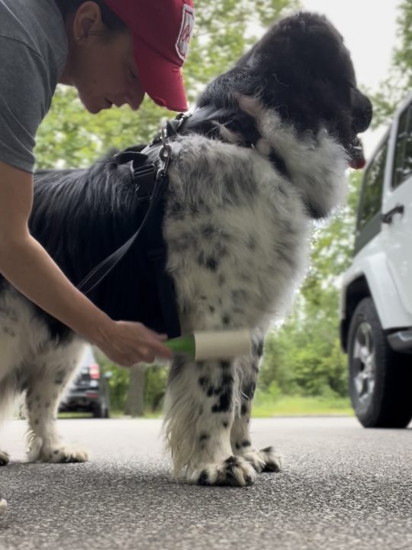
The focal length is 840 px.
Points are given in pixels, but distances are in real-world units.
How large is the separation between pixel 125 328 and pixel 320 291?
2248 cm

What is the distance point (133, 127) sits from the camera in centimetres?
1773

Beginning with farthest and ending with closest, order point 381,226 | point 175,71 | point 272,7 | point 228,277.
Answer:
point 272,7 > point 381,226 > point 228,277 > point 175,71

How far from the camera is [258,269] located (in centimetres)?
303

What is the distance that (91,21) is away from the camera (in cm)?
230

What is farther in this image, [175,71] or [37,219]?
[37,219]

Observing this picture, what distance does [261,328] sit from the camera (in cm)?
326

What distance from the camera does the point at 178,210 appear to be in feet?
9.95

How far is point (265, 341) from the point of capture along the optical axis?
3.51 metres

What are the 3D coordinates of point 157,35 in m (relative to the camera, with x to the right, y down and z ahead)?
(-0.14, -0.67, 2.35)

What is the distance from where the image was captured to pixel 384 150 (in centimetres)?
662

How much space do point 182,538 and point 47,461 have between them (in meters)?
2.18

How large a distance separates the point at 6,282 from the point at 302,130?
1.27 metres

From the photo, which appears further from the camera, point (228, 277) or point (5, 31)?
point (228, 277)

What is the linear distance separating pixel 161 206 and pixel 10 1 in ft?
3.89

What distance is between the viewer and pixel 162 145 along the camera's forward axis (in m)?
3.19

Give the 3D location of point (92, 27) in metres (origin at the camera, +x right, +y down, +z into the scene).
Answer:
(-0.31, -0.68, 2.31)

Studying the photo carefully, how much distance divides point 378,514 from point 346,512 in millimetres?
81

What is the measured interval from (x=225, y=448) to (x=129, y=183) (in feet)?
3.47

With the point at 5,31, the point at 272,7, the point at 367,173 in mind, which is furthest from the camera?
the point at 272,7

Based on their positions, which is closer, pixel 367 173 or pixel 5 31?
pixel 5 31

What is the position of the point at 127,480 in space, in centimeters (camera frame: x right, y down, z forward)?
(-28, 74, 303)

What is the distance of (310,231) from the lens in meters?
3.22
